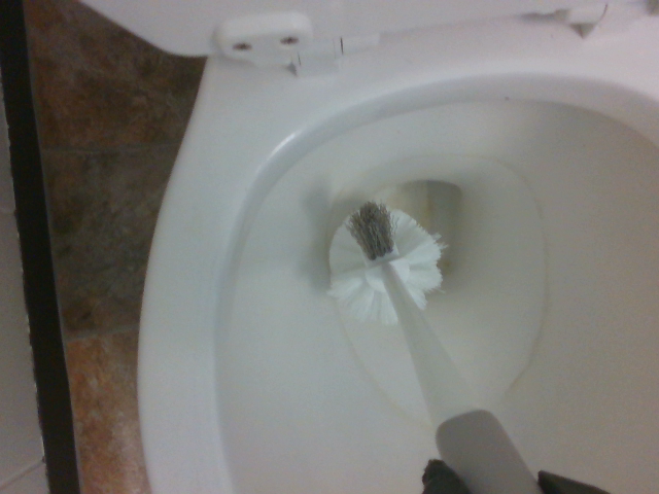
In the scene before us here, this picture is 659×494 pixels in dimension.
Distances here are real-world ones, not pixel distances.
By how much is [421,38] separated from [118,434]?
0.531m

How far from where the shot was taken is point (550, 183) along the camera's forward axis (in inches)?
17.74

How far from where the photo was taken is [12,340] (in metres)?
0.621

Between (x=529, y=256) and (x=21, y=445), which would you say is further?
(x=21, y=445)

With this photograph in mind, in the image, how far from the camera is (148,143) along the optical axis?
674mm

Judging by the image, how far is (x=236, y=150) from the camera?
30.8 cm

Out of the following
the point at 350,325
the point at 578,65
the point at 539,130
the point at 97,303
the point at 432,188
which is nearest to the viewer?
the point at 578,65

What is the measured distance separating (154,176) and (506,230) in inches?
14.72

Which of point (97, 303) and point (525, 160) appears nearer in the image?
point (525, 160)

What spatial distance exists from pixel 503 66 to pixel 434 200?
267 mm

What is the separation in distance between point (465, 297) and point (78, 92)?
1.509 feet

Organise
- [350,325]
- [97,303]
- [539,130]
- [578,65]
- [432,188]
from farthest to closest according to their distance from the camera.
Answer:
[97,303] → [432,188] → [350,325] → [539,130] → [578,65]

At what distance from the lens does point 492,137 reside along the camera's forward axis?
43.3 cm

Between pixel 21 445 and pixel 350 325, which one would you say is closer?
pixel 350 325

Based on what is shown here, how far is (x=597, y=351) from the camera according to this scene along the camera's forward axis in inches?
17.08

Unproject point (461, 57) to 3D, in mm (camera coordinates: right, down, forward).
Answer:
(62, -87, 299)

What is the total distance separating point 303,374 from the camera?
412 millimetres

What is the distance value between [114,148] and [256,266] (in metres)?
0.364

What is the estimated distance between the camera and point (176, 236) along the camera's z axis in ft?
0.995

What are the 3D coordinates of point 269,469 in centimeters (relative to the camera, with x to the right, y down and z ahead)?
(-3.4, 12.5, 34.2)

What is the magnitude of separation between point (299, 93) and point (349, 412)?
0.233 m

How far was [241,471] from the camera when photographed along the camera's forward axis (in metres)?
0.313

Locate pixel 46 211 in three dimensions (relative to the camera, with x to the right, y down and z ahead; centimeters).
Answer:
(-29.9, -3.0, 66.4)
